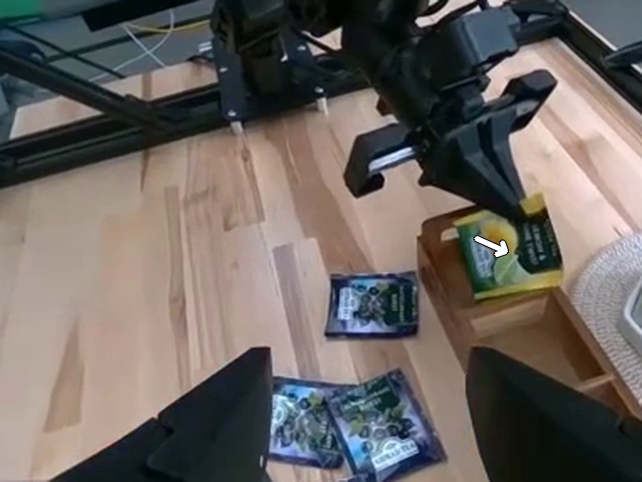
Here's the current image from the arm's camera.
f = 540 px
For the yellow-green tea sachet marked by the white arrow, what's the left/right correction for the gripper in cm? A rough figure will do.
right 12

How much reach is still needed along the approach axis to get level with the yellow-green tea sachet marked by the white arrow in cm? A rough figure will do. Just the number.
29

